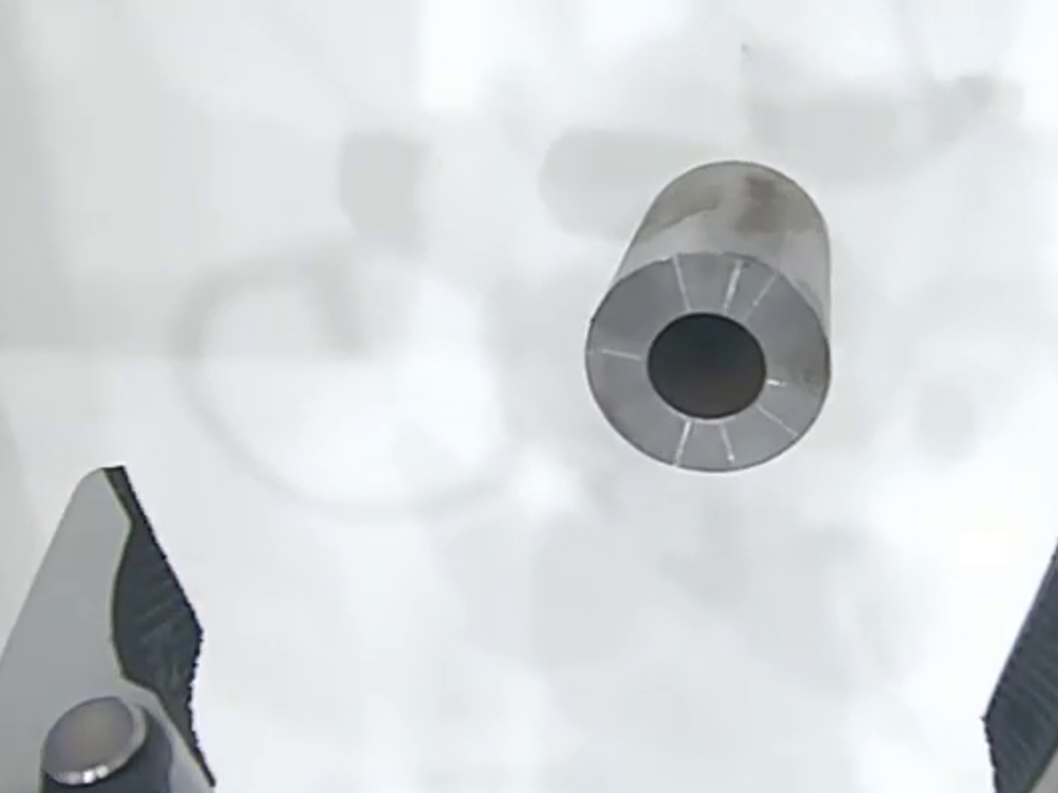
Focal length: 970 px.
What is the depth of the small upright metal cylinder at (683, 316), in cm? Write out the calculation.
Physical span ≈ 3.6 cm
Edge pixels: (593, 316), (827, 316)
Apparent span = 827 - 593 = 234 px
Distance = focal length * physical span / apparent span = 970 * 3.6 / 234 = 14.9 cm
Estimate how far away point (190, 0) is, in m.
0.186
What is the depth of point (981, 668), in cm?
23.4
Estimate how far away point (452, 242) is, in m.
0.203
